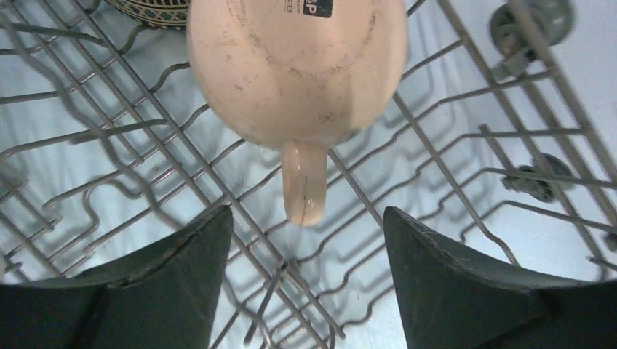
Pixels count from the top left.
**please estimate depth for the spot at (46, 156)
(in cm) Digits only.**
18.9

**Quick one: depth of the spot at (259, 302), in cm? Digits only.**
21.4

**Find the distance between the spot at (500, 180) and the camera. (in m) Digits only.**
0.224

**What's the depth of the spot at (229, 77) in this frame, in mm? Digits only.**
114

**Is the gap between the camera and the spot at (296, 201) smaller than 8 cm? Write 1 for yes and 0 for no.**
0

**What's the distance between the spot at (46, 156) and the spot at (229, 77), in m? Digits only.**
0.153

